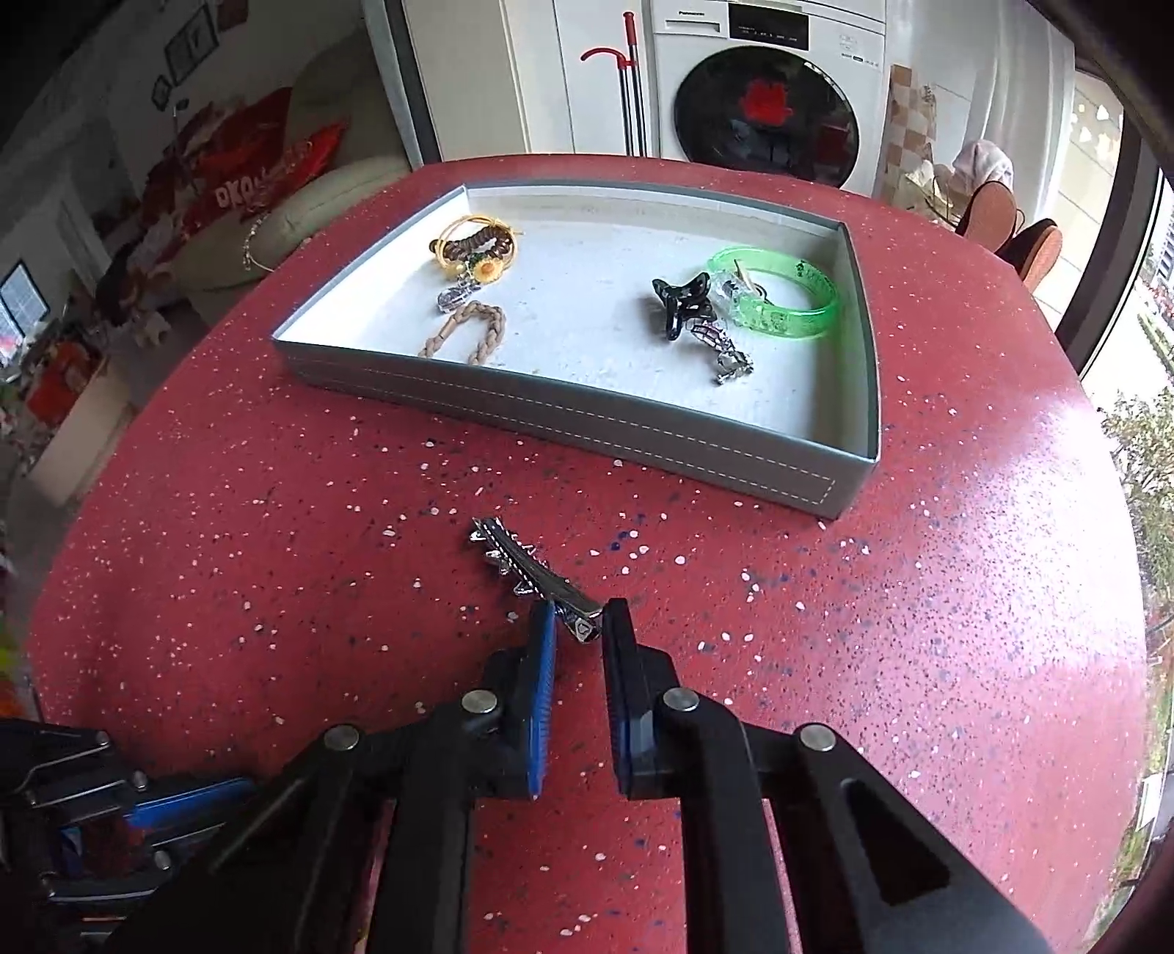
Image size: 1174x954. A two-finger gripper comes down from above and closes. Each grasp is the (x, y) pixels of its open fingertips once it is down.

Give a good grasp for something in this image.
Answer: [[694, 376], [740, 343]]

